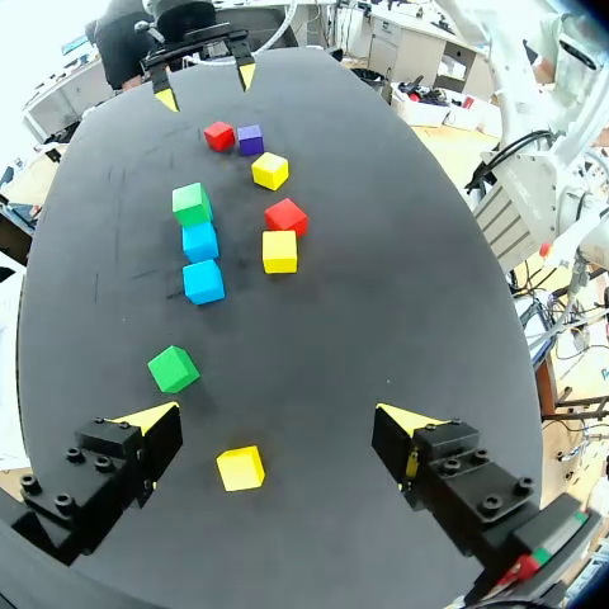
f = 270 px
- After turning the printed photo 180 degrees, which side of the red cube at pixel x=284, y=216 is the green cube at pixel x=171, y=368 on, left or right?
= right
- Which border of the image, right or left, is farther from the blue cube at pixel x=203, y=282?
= right
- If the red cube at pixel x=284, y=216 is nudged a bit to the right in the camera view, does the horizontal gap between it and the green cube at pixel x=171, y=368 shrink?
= no
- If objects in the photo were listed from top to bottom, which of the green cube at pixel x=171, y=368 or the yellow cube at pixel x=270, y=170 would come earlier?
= the yellow cube
